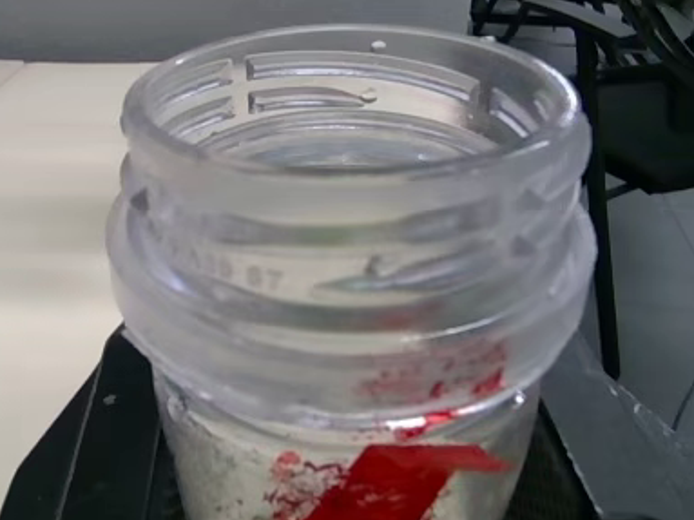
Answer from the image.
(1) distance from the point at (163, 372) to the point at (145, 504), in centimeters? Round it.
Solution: 1 cm
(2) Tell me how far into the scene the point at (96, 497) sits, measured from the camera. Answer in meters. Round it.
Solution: 0.06 m
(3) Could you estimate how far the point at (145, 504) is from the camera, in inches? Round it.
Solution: 2 in
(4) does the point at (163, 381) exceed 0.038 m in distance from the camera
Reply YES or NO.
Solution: YES
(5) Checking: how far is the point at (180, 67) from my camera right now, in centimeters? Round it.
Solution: 7 cm
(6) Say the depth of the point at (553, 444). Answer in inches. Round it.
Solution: 3 in
